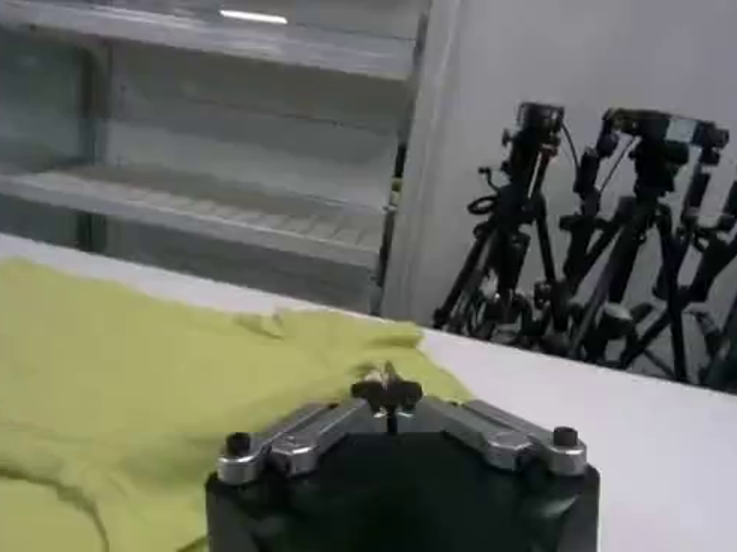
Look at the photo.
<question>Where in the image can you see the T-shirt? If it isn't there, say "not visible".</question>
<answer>(68,360)</answer>
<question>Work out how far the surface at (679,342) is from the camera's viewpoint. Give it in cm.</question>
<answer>Along the camera's viewing axis, the surface at (679,342) is 110.9 cm out.</answer>
